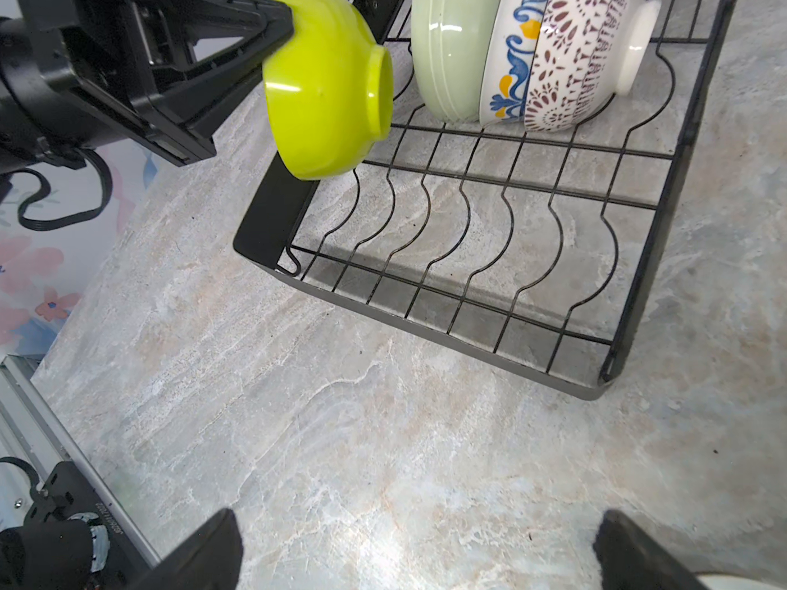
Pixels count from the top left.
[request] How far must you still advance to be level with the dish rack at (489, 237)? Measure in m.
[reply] 0.237
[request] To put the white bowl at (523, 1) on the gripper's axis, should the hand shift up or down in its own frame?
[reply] up
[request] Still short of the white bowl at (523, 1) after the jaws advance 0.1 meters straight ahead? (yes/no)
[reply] Yes.
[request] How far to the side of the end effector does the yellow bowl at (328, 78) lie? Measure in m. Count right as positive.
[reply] -0.056
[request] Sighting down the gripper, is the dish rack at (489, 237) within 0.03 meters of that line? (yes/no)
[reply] No.
